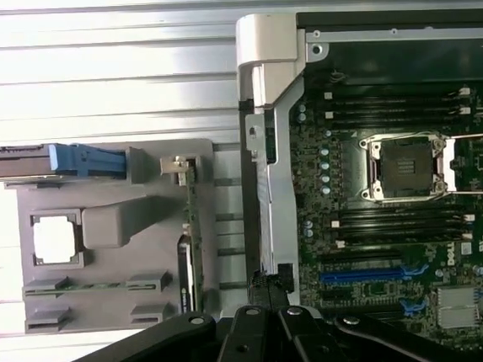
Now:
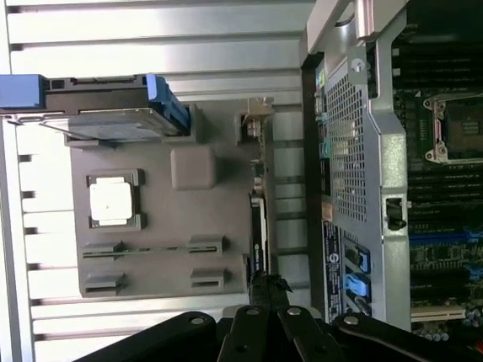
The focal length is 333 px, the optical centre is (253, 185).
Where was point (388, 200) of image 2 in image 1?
[279, 265]
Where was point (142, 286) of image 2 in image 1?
[85, 321]
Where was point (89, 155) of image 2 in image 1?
[34, 194]
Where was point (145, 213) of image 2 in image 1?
[89, 250]
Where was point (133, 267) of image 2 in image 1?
[78, 302]
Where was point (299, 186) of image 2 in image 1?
[239, 223]
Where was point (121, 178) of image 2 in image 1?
[64, 218]
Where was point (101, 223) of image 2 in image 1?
[45, 261]
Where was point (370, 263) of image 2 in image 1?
hidden
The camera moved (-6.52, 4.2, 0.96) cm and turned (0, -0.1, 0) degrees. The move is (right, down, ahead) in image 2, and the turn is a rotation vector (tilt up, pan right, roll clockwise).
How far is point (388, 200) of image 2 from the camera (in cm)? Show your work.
Same point in image 1: (279, 265)
Lens distortion: small
With the camera's turn undone = (279, 265) rotated by (0, 0.1, 0) degrees = (280, 265)
Parallax in x = 280 - 388 = -108 px
Pixels from centre = 280 - 253 = 27 px
Depth = (focal length * move right - pixels from centre * move ahead) / parallax = (333 * (-6.52) - 27 * 0.96) / (-108) = (-2171.16 - 25.92) / (-108) = -2197.08 / (-108) = 20.3 cm
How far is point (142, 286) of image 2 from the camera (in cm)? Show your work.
Same point in image 1: (85, 321)
Lens distortion: small
With the camera's turn undone = (85, 321) rotated by (0, 0.1, 0) degrees = (86, 321)
Parallax in x = 86 - 142 = -56 px
Pixels from centre = 86 - 253 = -167 px
Depth = (focal length * move right - pixels from centre * move ahead) / parallax = (333 * (-6.52) - (-167) * 0.96) / (-56) = (-2171.16 - (-160.32)) / (-56) = -2010.84 / (-56) = 35.9 cm
